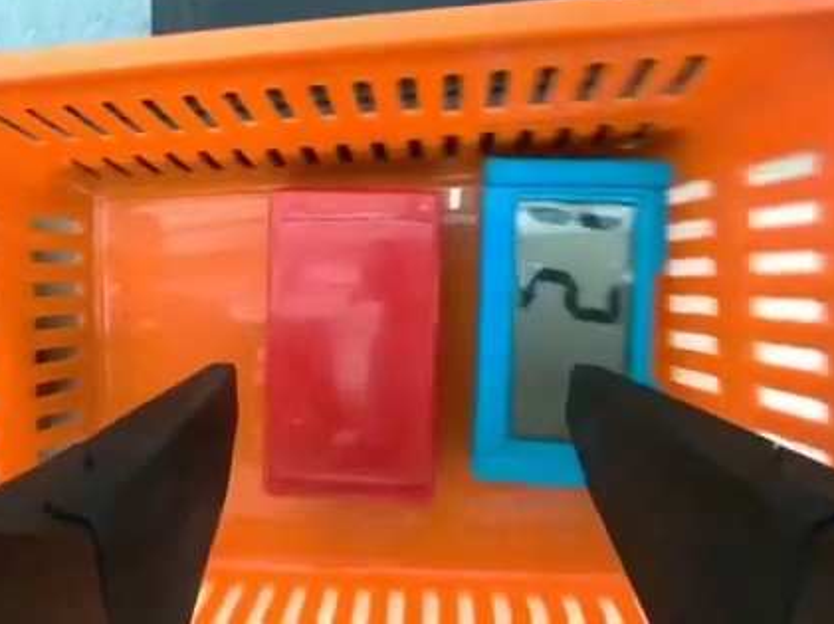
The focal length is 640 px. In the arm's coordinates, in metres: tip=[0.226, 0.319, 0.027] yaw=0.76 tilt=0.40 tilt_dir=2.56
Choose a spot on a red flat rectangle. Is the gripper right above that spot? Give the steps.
Red flat rectangle: pixel (355, 335)
Where the gripper would land: (401, 380)
Offset right in the picture ≈ -0.009 m
Offset up in the picture ≈ 0.008 m
Picture right, in the arm's axes = (cos(yaw), sin(yaw)) = (cos(0.76), sin(0.76)) = (0.725, 0.689)
Picture up, in the arm's axes = (-sin(yaw), cos(yaw)) = (-0.689, 0.725)
Move = offset right × picture right + offset up × picture up = -0.009 × (0.725, 0.689) + 0.008 × (-0.689, 0.725) = (-0.012, 0.000) m
Target = tip + move = (0.226, 0.319) + (-0.012, 0.000) = (0.214, 0.319) m
Length of the move = √((-0.012)² + 0.000²) = 0.012 m
Lined up (within 0.02 m)? 0.012 < 0.02, so yes
